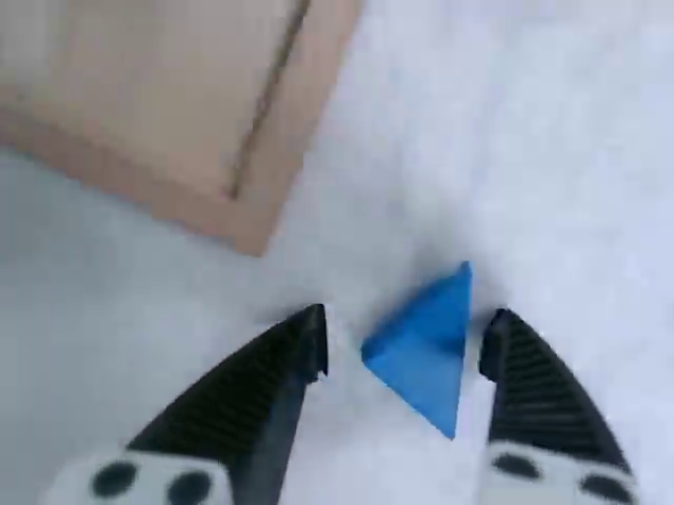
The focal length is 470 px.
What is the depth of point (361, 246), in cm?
11.1
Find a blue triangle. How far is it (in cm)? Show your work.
Location: (427, 352)
Endpoints: (367, 338), (466, 351)
Span in pixels = sqrt((466 - 367)^2 + (351 - 338)^2) = 100 px
Real span: about 2.4 cm
Depth = focal length * real span / span in pixels = 470 * 2.4 / 100 = 11.3 cm
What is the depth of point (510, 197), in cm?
10.5
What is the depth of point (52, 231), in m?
0.114
